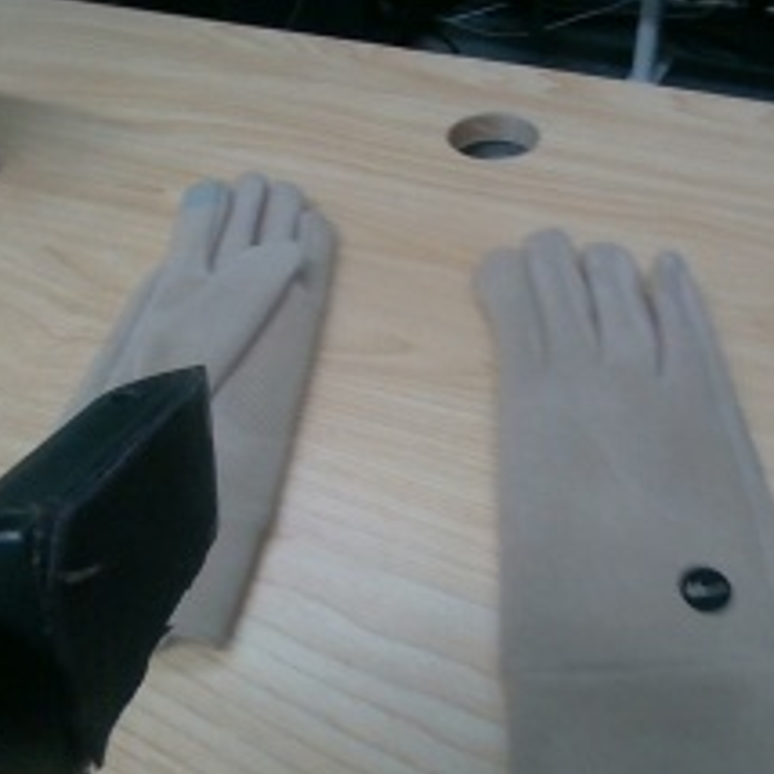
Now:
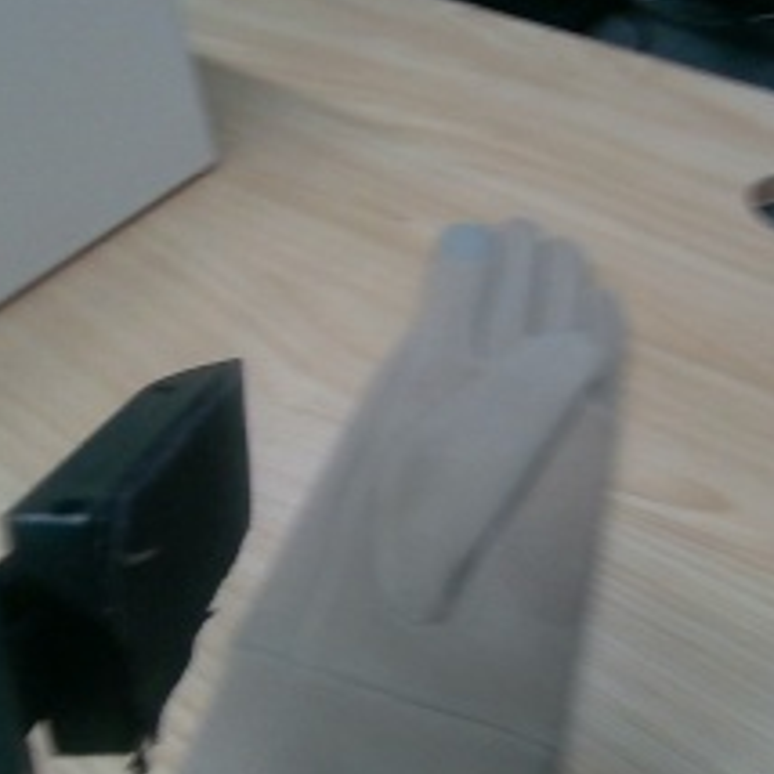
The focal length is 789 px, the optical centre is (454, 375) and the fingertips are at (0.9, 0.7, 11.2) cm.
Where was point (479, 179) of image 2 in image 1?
[225, 152]
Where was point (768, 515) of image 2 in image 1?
[444, 349]
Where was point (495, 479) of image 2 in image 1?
[224, 355]
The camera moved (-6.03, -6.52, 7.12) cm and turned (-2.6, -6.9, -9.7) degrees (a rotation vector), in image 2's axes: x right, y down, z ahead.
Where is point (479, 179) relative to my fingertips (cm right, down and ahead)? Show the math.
Match in image 1: (225, 152)
Lens distortion: small
Corrected for the turn = (225, 152) rotated by (2.6, 6.9, 9.7) degrees = (365, 92)
Shift in x = 365 - 479 = -114 px
Pixels from centre = 365 - 454 = -89 px
Depth = (focal length · move right - pixels from centre · move ahead) / shift = (789 · (-6.03) - (-89) · 7.12) / (-114) = (-4757.67 - (-633.68)) / (-114) = -4123.99 / (-114) = 36.2 cm
Right of the camera = (x - centre x) · depth / focal length = (479 - 454) · 36.2 / 789 = 1.1 cm
Down from the camera = (y - centre y) · depth / focal length = (179 - 375) · 36.2 / 789 = -9.0 cm
Offset = (right, down, depth) - fingertips = (1.1, -9.0, 36.2) - (0.9, 0.7, 11.2) = (0.2, -9.7, 25.0) cm
Would closing now pinch that exact spot? no
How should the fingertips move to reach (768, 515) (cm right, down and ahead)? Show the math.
Match in image 1: (444, 349)
Lens distortion: small
Corrected for the turn = (444, 349) rotated by (2.6, 6.9, 9.7) degrees = (547, 320)
Shift in x = 547 - 768 = -221 px
Pixels from centre = 547 - 454 = 93 px
Depth = (focal length · move right - pixels from centre · move ahead) / shift = (789 · (-6.03) - 93 · 7.12) / (-221) = (-4757.67 - 662.16) / (-221) = -5419.83 / (-221) = 24.5 cm
Right of the camera = (x - centre x) · depth / focal length = (768 - 454) · 24.5 / 789 = 9.8 cm
Down from the camera = (y - centre y) · depth / focal length = (515 - 375) · 24.5 / 789 = 4.3 cm
Offset = (right, down, depth) - fingertips = (9.8, 4.3, 24.5) - (0.9, 0.7, 11.2) = (8.9, 3.6, 13.3) cm
Would closing now pinch that exact spot? no
